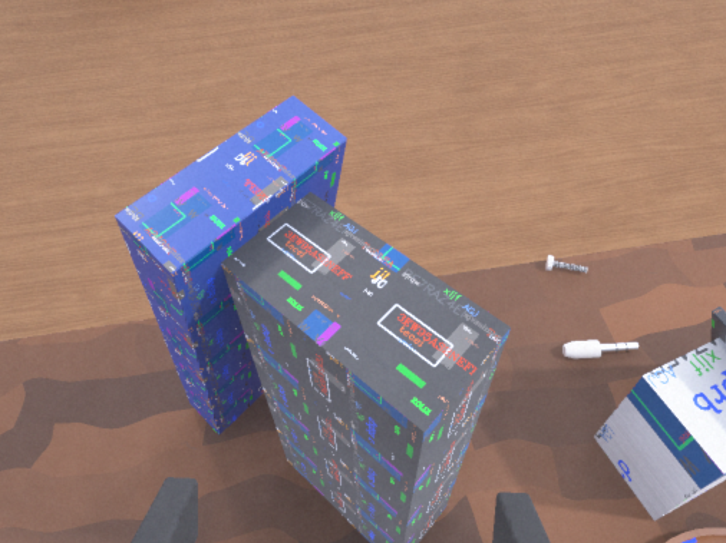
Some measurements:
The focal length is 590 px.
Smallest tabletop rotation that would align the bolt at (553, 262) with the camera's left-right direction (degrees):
14
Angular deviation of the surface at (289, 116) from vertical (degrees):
78
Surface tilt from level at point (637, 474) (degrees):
90
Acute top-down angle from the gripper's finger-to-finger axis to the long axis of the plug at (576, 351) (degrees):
5
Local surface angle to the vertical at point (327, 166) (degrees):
11
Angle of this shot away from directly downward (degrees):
35
